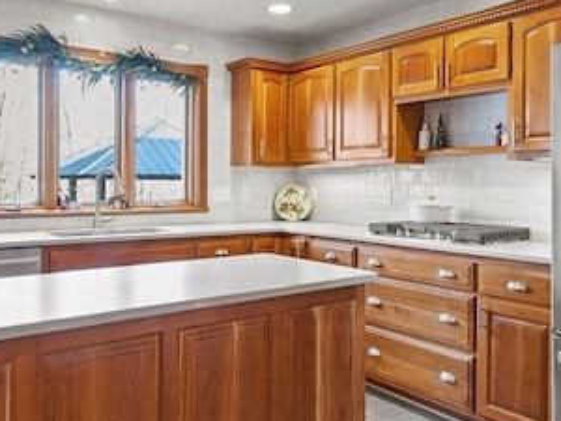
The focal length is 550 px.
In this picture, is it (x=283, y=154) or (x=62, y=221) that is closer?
(x=62, y=221)

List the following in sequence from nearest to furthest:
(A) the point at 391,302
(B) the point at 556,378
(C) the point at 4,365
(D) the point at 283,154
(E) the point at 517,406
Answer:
1. (C) the point at 4,365
2. (B) the point at 556,378
3. (E) the point at 517,406
4. (A) the point at 391,302
5. (D) the point at 283,154

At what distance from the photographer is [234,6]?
377cm

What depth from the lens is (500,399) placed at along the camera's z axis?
2.80 meters

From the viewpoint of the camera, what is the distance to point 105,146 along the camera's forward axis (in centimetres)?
409

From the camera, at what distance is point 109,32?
3931 mm

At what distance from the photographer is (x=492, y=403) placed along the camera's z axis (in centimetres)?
284

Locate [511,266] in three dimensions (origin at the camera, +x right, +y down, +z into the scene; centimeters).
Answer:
(112, 27, 271)

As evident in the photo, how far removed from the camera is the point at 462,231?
10.1 ft

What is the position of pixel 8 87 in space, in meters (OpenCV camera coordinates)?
(-1.84, -0.84, 3.63)

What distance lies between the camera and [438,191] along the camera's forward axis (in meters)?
3.83

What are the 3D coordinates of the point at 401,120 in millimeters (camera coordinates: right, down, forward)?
(834, -629, 3762)

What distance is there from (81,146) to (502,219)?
9.66 ft

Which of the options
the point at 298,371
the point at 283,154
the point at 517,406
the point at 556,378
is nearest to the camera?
the point at 298,371

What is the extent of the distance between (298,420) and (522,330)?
1353 mm

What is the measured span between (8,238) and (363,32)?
2.99 m

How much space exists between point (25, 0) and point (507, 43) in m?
3.07

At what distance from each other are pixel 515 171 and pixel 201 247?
6.82 feet

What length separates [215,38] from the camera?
4.46 meters

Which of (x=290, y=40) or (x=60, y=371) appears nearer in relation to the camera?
(x=60, y=371)

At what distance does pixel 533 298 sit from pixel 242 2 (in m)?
2.59

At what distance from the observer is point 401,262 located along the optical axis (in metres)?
3.25

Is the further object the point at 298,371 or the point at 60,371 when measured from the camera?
the point at 298,371
